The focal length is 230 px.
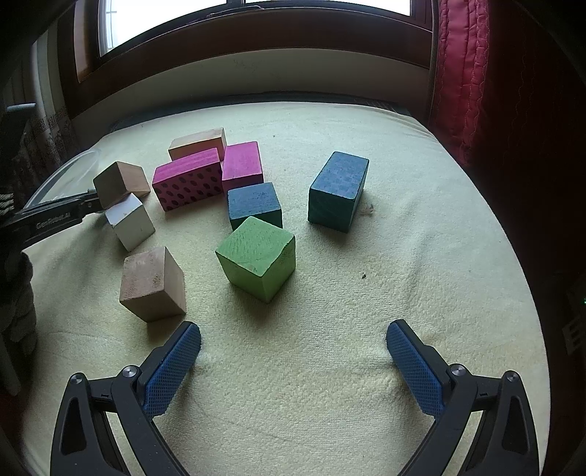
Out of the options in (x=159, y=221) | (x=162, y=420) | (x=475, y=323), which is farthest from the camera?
(x=159, y=221)

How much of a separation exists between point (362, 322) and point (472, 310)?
3.60 inches

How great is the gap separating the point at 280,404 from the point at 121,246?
0.591 ft

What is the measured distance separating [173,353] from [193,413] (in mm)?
44

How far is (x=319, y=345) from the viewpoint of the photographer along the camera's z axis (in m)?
0.121

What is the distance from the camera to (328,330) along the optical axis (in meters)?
0.126

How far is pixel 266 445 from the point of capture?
0.291 feet

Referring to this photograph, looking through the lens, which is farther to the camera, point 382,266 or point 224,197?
point 224,197

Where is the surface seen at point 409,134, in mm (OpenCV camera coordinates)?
(171, -195, 281)

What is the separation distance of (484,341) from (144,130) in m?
0.582

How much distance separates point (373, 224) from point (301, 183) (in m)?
0.072

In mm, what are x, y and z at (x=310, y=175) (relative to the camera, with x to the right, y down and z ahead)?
(11, -78, 198)

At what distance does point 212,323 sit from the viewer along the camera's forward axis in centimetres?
12.7

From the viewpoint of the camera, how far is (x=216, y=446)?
8.6 centimetres

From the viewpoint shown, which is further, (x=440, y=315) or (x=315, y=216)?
(x=315, y=216)

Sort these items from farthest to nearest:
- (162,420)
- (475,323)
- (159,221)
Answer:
(159,221), (475,323), (162,420)

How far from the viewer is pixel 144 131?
31.4 cm

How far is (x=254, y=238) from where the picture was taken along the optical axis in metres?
0.123

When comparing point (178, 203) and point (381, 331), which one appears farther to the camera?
point (178, 203)

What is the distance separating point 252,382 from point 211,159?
166 millimetres

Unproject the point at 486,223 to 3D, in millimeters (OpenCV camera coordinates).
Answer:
(193, -39, 173)

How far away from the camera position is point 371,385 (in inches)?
4.24

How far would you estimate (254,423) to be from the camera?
0.096 metres
